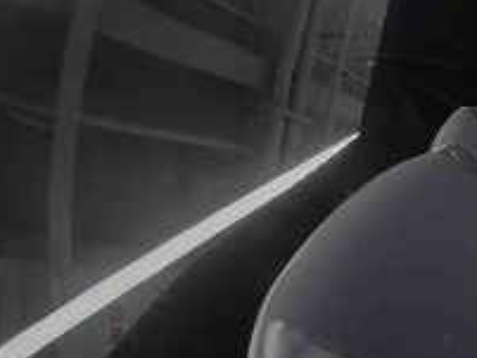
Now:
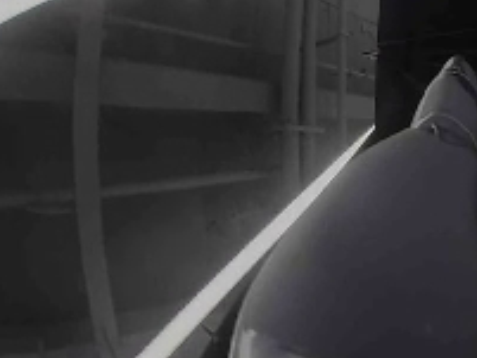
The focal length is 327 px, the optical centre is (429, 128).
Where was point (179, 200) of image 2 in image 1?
[156, 149]
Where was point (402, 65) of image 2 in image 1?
[395, 82]
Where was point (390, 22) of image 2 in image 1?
[392, 37]
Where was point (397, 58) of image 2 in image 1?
[392, 74]
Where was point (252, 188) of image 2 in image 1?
[230, 159]
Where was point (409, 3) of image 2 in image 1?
[413, 24]
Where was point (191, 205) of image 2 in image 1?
[166, 157]
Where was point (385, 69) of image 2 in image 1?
[378, 82]
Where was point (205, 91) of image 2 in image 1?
[201, 50]
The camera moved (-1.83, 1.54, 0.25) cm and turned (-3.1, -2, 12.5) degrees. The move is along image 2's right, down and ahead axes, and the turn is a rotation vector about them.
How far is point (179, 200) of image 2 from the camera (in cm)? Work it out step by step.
Match in image 1: (156, 149)
Lens distortion: too large to triangulate
Depth by eye ≈ 170.7 cm
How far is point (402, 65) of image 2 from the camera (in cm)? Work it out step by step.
Match in image 1: (395, 82)
Lens distortion: too large to triangulate
Depth by eye ≈ 137.5 cm
